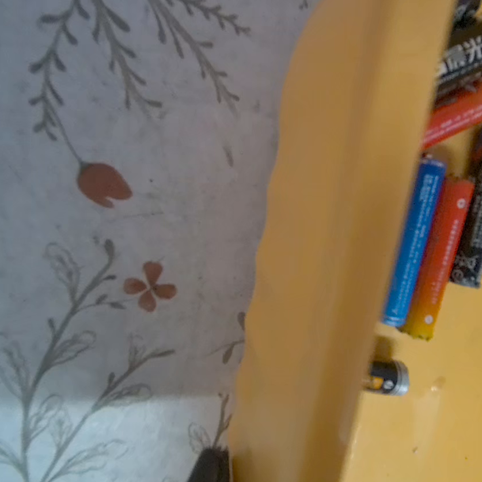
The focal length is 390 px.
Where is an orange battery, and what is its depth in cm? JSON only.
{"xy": [456, 197], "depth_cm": 10.8}
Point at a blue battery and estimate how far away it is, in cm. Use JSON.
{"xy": [433, 171], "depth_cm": 10.5}
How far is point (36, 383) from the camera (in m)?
0.099
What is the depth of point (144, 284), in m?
0.100
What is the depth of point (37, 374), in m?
0.098
